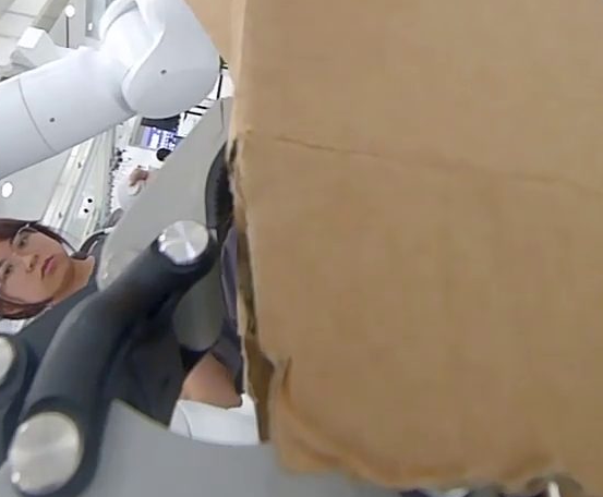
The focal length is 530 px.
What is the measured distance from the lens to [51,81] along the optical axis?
0.45 meters

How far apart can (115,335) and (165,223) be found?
23mm

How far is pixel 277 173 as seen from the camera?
7.0 centimetres

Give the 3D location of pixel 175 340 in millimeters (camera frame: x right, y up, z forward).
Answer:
(-20, -14, 85)

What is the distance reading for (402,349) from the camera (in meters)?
0.07

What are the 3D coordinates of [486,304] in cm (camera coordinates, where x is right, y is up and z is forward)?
(2.4, -0.7, 7.3)

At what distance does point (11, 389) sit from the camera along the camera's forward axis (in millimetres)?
72

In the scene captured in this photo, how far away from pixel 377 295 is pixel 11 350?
0.167ft

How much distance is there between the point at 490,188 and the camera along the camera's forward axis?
8.0 cm

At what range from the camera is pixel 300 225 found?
0.225ft

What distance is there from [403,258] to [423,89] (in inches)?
1.13

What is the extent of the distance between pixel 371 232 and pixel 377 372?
17mm

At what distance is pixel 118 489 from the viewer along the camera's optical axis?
63mm

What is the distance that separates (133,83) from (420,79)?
39.0 centimetres

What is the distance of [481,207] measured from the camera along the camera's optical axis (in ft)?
0.26

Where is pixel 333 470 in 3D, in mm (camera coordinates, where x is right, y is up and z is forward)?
(3, -23, 64)

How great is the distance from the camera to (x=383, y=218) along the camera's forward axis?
0.07 metres

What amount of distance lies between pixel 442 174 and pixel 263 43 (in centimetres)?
3.4
